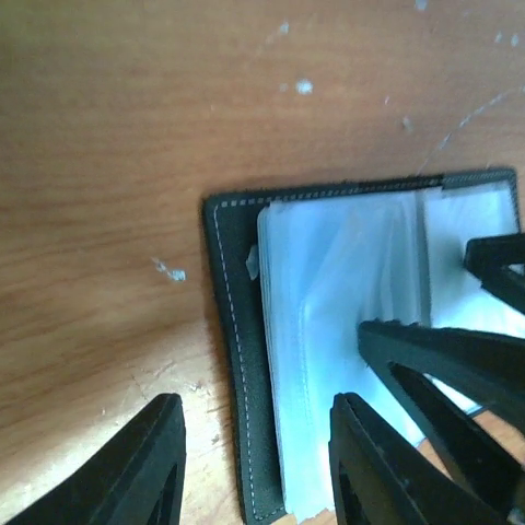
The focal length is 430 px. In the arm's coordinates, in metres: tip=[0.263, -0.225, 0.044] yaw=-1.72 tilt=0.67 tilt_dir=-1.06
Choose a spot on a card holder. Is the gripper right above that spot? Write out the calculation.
Card holder: pixel (230, 213)
Where the gripper would land: (194, 380)
Gap right in the image ≈ 0.009 m
Gap up in the image ≈ 0.048 m
Image right, in the arm's axes = (cos(yaw), sin(yaw)) = (cos(-1.72), sin(-1.72)) = (-0.149, -0.989)
Image up, in the arm's axes = (-sin(yaw), cos(yaw)) = (0.989, -0.149)
Move = gap right × image right + gap up × image up = 0.009 × (-0.149, -0.989) + 0.048 × (0.989, -0.149) = (0.046, -0.016) m
Target = tip + move = (0.263, -0.225) + (0.046, -0.016) = (0.309, -0.241) m
Length of the move = √(0.046² + (-0.016)²) = 0.049 m
Lined up (within 0.02 m)? 0.049 ≥ 0.02, so no
